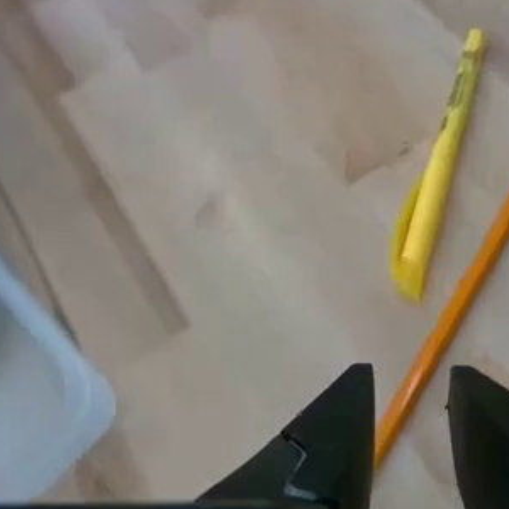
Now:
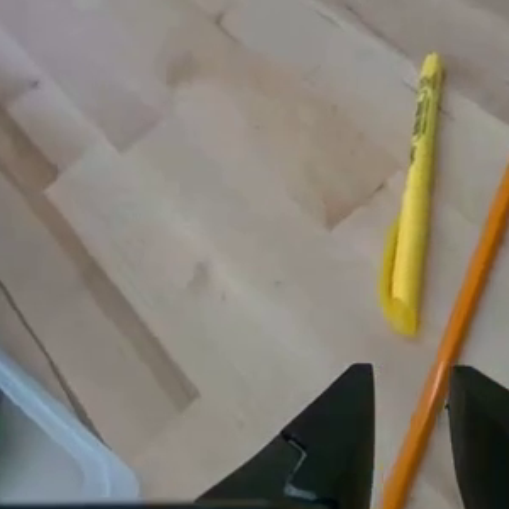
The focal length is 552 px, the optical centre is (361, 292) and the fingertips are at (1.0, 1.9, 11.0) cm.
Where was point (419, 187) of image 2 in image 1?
[445, 157]
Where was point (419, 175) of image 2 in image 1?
[447, 145]
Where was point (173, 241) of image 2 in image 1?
[185, 170]
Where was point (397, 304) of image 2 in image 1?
[406, 267]
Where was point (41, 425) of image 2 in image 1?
[26, 326]
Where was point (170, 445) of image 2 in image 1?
[154, 368]
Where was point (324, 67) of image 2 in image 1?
[366, 22]
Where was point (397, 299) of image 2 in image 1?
[407, 262]
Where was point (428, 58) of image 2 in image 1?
[472, 32]
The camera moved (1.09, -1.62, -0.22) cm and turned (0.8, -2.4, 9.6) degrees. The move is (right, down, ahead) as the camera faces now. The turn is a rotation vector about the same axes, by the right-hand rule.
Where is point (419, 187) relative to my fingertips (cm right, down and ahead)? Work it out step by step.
In image 1: (445, 157)
Lens distortion: small
Without the rotation = (445, 157) rotated by (-0.8, 2.4, -9.6) degrees = (445, 150)
Disparity in y = 150 - 187 = -37 px
Pixels from centre = 150 - 292 = -142 px
Depth = (focal length * move down - pixels from centre * move ahead) / disparity = (552 * (-1.62) - (-142) * (-0.22)) / (-37) = (-894.24 - 31.24) / (-37) = -925.48 / (-37) = 25.0 cm
Right of the camera = (x - centre x) * depth / focal length = (419 - 361) * 25.0 / 552 = 2.6 cm
Down from the camera = (y - centre y) * depth / focal length = (187 - 292) * 25.0 / 552 = -4.8 cm
Offset = (right, down, depth) - fingertips = (2.6, -4.8, 25.0) - (1.0, 1.9, 11.0) = (1.6, -6.7, 14.0) cm
Between the fingers? no
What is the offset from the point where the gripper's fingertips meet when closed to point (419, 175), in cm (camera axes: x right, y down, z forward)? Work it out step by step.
In image 1: (447, 145)
Lens distortion: small
Without the rotation = (447, 145) rotated by (-0.8, 2.4, -9.6) degrees = (445, 138)
Disparity in y = 138 - 175 = -37 px
Pixels from centre = 138 - 292 = -154 px
Depth = (focal length * move down - pixels from centre * move ahead) / disparity = (552 * (-1.62) - (-154) * (-0.22)) / (-37) = (-894.24 - 33.88) / (-37) = -928.12 / (-37) = 25.1 cm
Right of the camera = (x - centre x) * depth / focal length = (419 - 361) * 25.1 / 552 = 2.6 cm
Down from the camera = (y - centre y) * depth / focal length = (175 - 292) * 25.1 / 552 = -5.3 cm
Offset = (right, down, depth) - fingertips = (2.6, -5.3, 25.1) - (1.0, 1.9, 11.0) = (1.6, -7.2, 14.1) cm
Between the fingers? no
